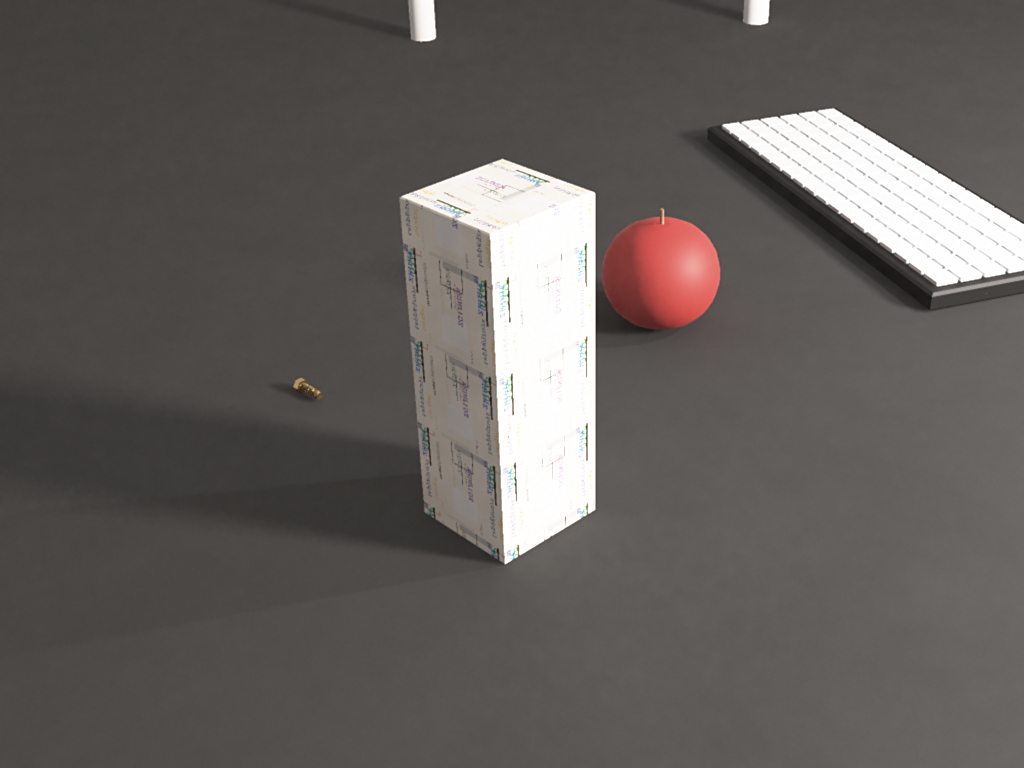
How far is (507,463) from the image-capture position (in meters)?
0.664

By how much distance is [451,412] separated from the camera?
26.61 inches

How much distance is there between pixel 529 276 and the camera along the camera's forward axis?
2.053 ft

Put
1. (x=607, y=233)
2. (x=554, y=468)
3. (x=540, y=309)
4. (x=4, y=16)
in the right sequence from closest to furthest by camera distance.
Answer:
(x=540, y=309) → (x=554, y=468) → (x=607, y=233) → (x=4, y=16)

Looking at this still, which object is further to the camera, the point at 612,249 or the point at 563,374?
the point at 612,249

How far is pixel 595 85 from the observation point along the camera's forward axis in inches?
53.35

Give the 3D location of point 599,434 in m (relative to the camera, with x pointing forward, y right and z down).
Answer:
(0.796, 0.052, 0.030)

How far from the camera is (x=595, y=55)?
1442 mm

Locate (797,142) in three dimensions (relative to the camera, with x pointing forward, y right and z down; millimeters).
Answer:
(1152, 245, -207)

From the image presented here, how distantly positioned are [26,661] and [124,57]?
3.298ft

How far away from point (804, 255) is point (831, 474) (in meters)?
0.288

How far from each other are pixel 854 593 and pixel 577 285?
0.205 meters

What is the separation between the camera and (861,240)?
986mm

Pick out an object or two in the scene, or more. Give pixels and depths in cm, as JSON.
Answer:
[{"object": "box", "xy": [503, 352], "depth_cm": 63.2}, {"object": "keyboard", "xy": [884, 205], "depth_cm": 103.7}]

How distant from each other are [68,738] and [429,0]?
1.073 metres

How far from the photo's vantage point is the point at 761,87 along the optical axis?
4.373ft

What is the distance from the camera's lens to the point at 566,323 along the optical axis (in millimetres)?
657

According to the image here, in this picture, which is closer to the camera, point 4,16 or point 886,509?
point 886,509
